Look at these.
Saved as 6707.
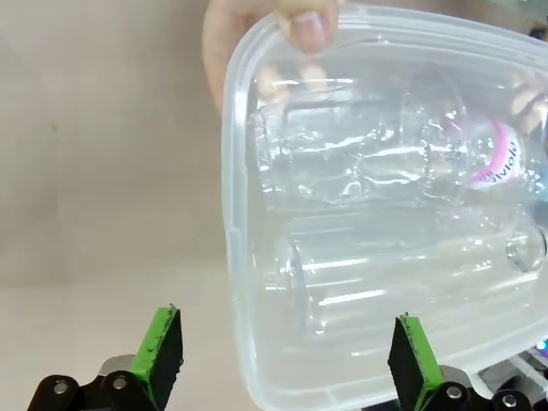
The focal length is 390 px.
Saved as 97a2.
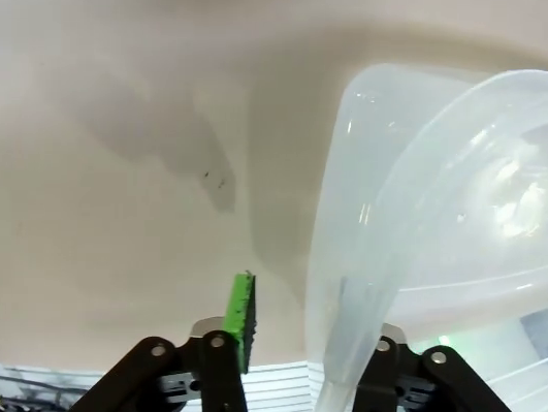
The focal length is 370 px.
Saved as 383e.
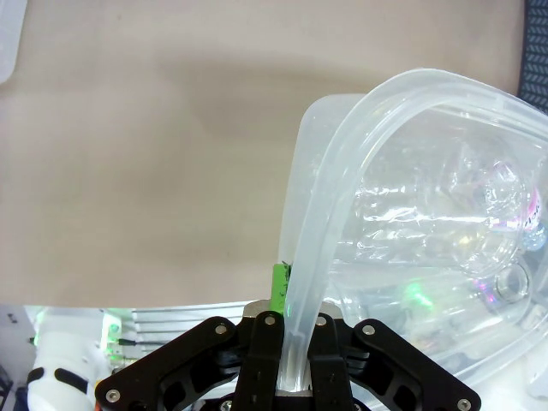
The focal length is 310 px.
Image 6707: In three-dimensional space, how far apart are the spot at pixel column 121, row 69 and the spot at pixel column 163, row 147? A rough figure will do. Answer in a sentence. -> A straight line from the spot at pixel column 121, row 69 to the spot at pixel column 163, row 147 would be 8 centimeters long.
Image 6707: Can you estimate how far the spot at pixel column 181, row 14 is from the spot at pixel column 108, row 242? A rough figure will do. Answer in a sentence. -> Taking depth into account, the spot at pixel column 108, row 242 and the spot at pixel column 181, row 14 are 23 centimeters apart.
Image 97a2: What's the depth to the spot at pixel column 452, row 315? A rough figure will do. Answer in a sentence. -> The distance from the camera to the spot at pixel column 452, row 315 comes out to 25 centimeters.
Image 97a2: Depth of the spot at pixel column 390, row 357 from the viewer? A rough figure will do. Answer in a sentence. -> The estimated depth of the spot at pixel column 390, row 357 from the camera is 10 centimeters.
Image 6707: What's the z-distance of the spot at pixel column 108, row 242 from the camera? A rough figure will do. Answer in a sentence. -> The z-distance from the camera to the spot at pixel column 108, row 242 is 36 centimeters.
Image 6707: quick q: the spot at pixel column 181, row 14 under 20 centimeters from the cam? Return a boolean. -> False
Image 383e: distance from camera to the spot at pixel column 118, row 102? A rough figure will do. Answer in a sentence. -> The range from the camera to the spot at pixel column 118, row 102 is 26 centimeters.
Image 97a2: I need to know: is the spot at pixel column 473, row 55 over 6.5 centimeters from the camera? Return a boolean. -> True
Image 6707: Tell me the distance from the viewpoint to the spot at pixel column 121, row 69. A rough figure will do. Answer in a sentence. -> The distance between the lens and the spot at pixel column 121, row 69 is 32 centimeters.
